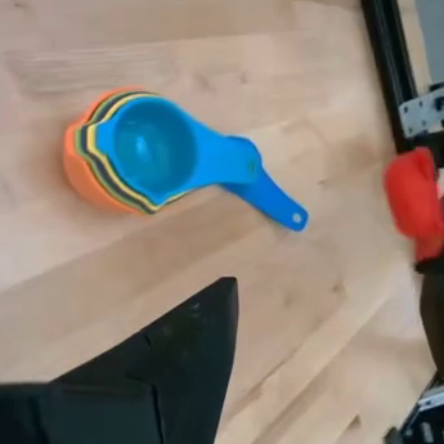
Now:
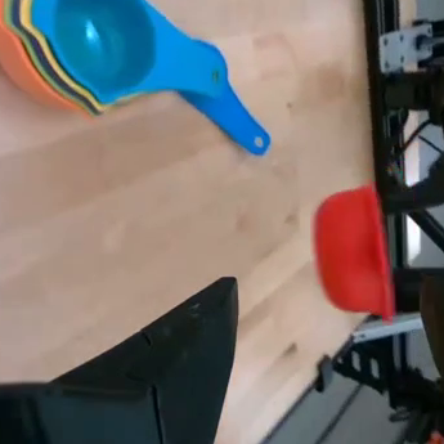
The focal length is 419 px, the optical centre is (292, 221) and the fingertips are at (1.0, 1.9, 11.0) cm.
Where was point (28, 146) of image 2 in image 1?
[97, 247]
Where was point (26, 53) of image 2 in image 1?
[91, 172]
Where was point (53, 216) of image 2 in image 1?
[118, 309]
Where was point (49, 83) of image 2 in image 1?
[110, 193]
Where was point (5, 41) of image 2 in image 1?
[75, 165]
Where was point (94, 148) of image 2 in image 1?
[151, 243]
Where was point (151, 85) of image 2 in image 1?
[196, 182]
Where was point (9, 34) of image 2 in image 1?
[78, 158]
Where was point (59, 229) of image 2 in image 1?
[124, 320]
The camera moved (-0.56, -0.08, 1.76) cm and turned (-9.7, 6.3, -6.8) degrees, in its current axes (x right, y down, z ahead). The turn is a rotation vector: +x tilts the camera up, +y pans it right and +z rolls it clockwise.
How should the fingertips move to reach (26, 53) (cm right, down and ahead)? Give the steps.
In image 1: (91, 172)
Lens distortion: small, but the point shifts too little to triangulate reliably
Depth ≈ 21.6 cm
Right of the camera ≈ -14.0 cm
Down from the camera ≈ -8.8 cm
Offset = (right, down, depth) - fingertips = (-14.0, -8.8, 21.6) - (1.0, 1.9, 11.0) = (-15.0, -10.7, 10.6) cm
Between the fingers? no
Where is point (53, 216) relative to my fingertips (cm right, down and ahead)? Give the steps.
In image 1: (118, 309)
Lens distortion: small
Corrected for the turn = (118, 309) rotated by (9.7, -6.3, 6.8) degrees = (59, 215)
Disparity in x = 59 - 53 = 6 px, too small to triangulate
Depth ≈ 28.8 cm
Right of the camera ≈ -16.6 cm
Down from the camera ≈ -0.3 cm
Offset = (right, down, depth) - fingertips = (-16.6, -0.3, 28.8) - (1.0, 1.9, 11.0) = (-17.6, -2.2, 17.8) cm
Between the fingers? no
